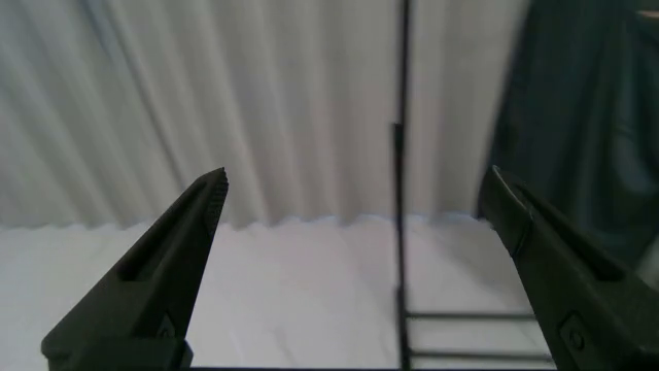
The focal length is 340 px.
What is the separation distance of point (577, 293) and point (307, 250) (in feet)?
4.678

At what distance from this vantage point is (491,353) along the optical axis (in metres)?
1.011

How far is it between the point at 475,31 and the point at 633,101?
26.49 inches

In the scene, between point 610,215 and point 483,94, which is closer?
point 610,215

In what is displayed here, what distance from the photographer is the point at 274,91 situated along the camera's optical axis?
4.495 ft

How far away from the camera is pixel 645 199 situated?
0.645m

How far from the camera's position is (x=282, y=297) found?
131.2cm

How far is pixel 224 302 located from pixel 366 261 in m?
0.596

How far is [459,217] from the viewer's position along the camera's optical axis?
5.163 feet

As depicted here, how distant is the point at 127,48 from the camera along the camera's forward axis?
130.6 centimetres

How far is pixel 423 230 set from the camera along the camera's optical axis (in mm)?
1535

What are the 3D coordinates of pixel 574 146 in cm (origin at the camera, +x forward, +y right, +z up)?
(72.3, 54.3, 9.2)

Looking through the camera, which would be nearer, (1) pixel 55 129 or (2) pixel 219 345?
(2) pixel 219 345

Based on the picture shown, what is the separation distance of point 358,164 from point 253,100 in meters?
0.544

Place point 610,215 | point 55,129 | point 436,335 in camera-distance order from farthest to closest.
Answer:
1. point 55,129
2. point 436,335
3. point 610,215

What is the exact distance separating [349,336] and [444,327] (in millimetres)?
319

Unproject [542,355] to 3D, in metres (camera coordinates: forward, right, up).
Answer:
(0.987, 0.645, -0.497)

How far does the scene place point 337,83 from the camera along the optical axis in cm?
133.9

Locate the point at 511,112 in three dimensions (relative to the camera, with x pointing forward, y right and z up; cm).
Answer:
(81.9, 45.7, 18.7)

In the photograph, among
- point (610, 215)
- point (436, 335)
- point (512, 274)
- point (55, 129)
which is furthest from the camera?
point (55, 129)

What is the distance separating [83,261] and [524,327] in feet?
6.366

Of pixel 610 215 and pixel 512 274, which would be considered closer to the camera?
pixel 610 215

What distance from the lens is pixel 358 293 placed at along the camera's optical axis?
1.284 metres
